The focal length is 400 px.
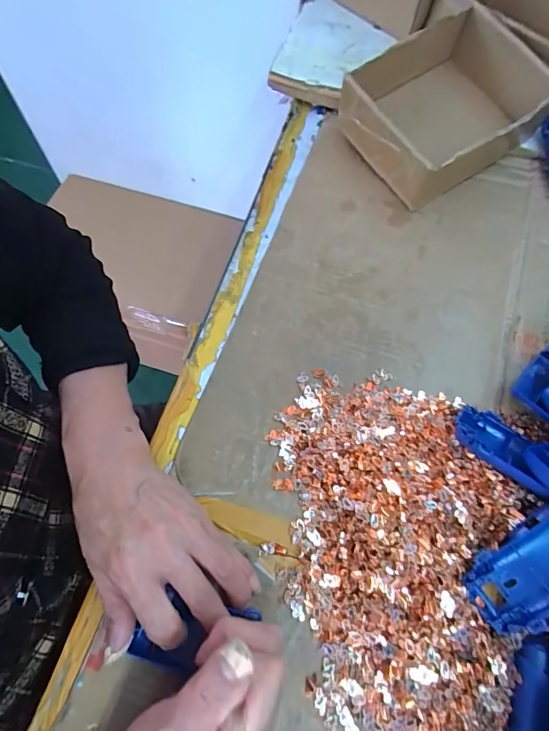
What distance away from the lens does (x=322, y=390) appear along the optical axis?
337 millimetres

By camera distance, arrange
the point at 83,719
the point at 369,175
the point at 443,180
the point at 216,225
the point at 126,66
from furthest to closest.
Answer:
1. the point at 216,225
2. the point at 126,66
3. the point at 369,175
4. the point at 443,180
5. the point at 83,719

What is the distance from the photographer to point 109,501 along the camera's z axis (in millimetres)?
251

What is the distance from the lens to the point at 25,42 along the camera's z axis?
2.241 ft

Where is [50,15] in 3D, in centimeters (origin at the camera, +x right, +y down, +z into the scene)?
(-31.3, -48.4, 62.1)

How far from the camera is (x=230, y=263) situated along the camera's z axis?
403 millimetres

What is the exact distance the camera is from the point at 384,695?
0.24m

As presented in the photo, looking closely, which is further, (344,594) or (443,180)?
(443,180)

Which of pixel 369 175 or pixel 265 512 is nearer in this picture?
pixel 265 512

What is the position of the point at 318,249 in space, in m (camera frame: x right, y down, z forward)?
(0.043, -0.110, 0.403)

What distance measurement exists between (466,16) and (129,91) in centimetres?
50.5

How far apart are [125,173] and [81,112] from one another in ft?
0.42

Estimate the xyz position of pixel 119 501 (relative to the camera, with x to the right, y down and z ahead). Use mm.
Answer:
(-98, 88, 251)

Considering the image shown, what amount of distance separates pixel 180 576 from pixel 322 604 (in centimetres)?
9.9

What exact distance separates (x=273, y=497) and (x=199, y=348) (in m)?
0.14

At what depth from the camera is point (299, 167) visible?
18.22 inches

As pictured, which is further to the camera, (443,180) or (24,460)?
(443,180)

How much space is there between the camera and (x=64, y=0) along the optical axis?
0.58 meters

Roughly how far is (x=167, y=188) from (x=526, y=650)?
0.94 meters

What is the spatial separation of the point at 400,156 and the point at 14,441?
15.56 inches

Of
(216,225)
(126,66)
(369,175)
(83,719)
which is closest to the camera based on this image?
(83,719)

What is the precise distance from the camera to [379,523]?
0.883ft

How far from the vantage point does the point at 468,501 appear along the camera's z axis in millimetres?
286
